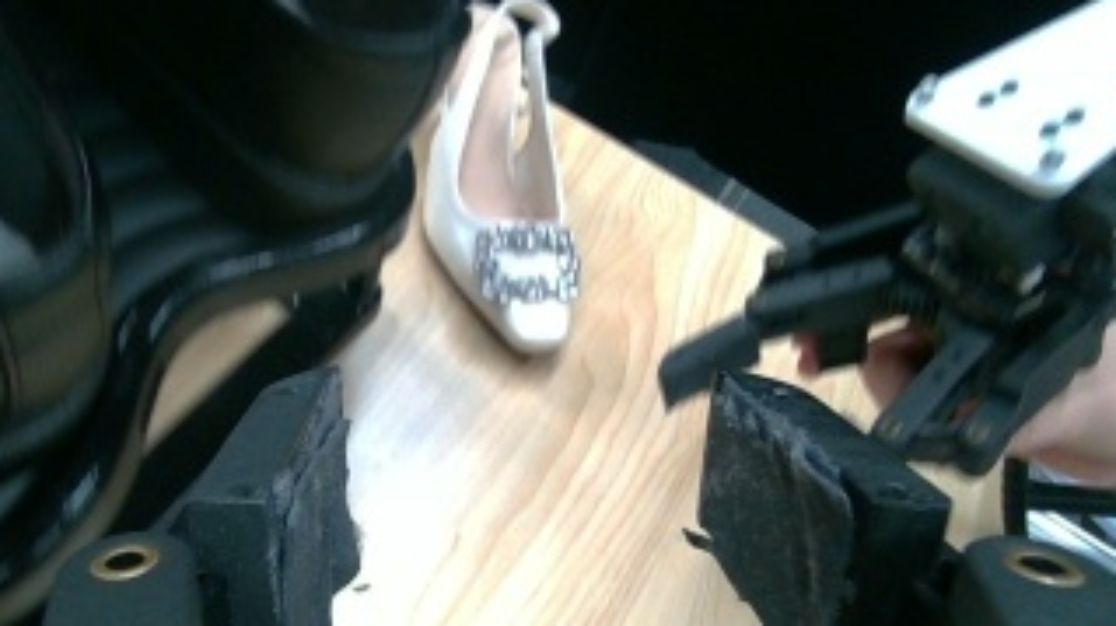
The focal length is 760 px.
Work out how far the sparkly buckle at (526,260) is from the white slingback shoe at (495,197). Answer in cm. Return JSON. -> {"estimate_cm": 6}
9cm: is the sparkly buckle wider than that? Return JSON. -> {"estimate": false}
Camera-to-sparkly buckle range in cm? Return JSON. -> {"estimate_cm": 40}
